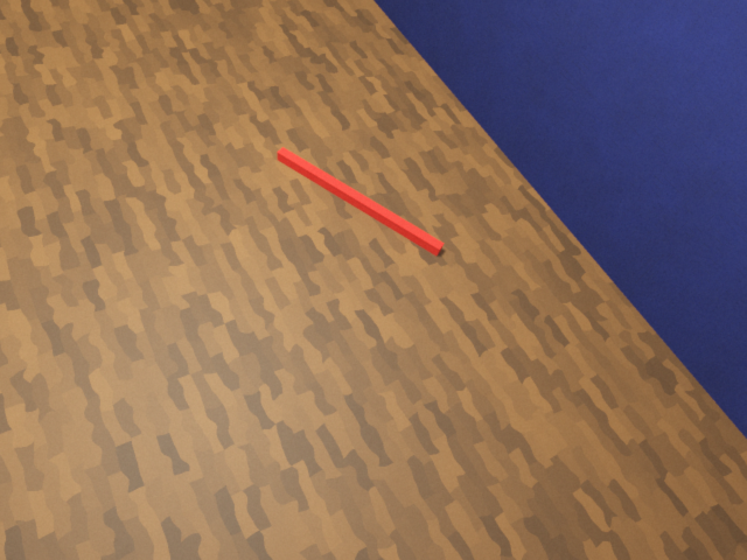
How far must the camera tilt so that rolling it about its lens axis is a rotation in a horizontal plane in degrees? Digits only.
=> 34
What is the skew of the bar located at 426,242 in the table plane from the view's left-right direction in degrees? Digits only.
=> 32
